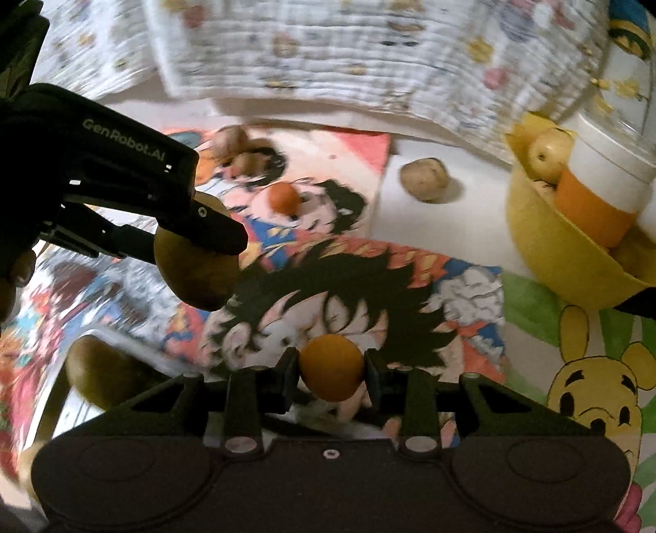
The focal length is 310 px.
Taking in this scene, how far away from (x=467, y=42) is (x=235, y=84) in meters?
0.245

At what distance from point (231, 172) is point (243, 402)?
1.093ft

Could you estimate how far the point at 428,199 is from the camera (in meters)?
0.300

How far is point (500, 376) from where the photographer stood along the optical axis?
191 millimetres

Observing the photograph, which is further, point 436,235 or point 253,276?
point 436,235

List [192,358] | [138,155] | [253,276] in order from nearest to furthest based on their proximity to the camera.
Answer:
1. [138,155]
2. [192,358]
3. [253,276]

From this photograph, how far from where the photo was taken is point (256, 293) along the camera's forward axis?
0.251m

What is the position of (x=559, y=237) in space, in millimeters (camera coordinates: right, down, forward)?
(167, -33, 180)

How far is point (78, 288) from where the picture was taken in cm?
24.6

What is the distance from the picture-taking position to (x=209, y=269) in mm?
161

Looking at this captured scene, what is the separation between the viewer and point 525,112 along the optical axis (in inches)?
9.46

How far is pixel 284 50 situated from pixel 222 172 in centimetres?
16.7

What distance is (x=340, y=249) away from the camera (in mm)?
271

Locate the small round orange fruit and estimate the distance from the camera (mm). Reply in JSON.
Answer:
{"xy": [332, 366], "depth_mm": 132}

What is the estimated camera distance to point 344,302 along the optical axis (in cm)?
24.3

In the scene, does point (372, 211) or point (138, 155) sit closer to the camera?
point (138, 155)

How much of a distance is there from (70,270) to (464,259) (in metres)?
0.424

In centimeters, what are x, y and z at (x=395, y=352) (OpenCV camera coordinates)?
(4.6, 5.2, 22.1)
